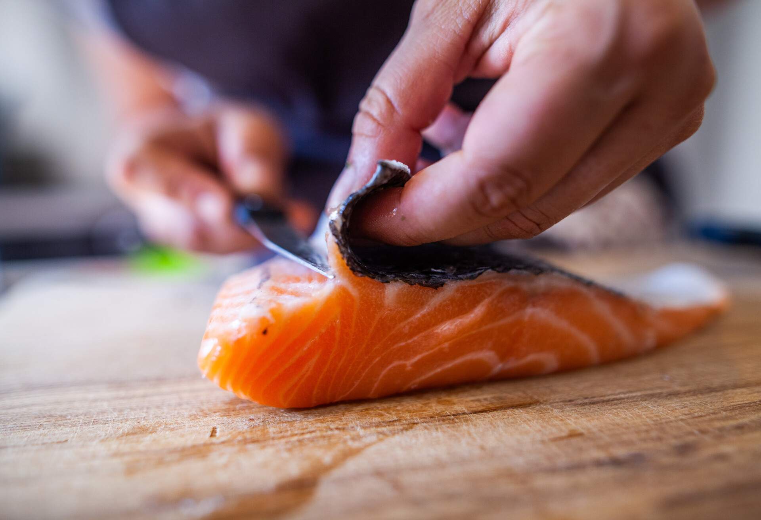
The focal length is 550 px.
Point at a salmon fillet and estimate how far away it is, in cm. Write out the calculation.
Pixel: (430, 329)
Endpoints: (201, 344), (723, 306)
Size in the image = √((723 − 201)² + (344 − 306)²) = 523 px
Actual size ≈ 16.5 cm
Distance = focal length × actual size ÷ size in the image = 550 × 16.5 ÷ 523 = 17.4 cm
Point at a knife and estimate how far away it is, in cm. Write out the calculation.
Pixel: (279, 234)
Endpoints: (238, 202), (333, 276)
Size in the image = √((333 − 238)² + (276 − 202)²) = 120 px
Actual size ≈ 5.2 cm
Distance = focal length × actual size ÷ size in the image = 550 × 5.2 ÷ 120 = 23.8 cm
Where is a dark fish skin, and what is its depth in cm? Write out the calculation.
Pixel: (427, 254)
Endpoints: (331, 220), (596, 284)
Size in the image = √((596 − 331)² + (284 − 220)²) = 273 px
Actual size ≈ 8.9 cm
Distance = focal length × actual size ÷ size in the image = 550 × 8.9 ÷ 273 = 17.9 cm
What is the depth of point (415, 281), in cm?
16.7
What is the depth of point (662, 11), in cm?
12.3
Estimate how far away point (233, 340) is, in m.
0.158
